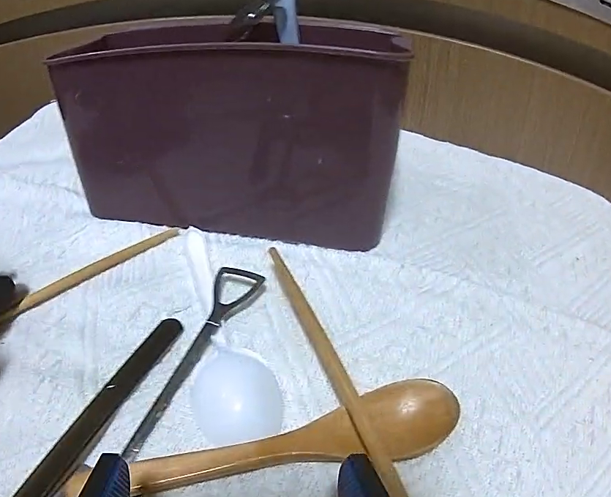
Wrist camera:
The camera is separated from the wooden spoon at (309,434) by 14.7cm.
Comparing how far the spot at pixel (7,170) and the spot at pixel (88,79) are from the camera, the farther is the spot at pixel (7,170).
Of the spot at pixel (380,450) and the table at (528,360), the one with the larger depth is the table at (528,360).
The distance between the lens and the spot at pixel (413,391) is 15.8cm.
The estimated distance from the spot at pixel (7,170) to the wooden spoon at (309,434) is 33.4cm.
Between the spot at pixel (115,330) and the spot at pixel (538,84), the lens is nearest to the spot at pixel (115,330).
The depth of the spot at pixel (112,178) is 23.5cm.
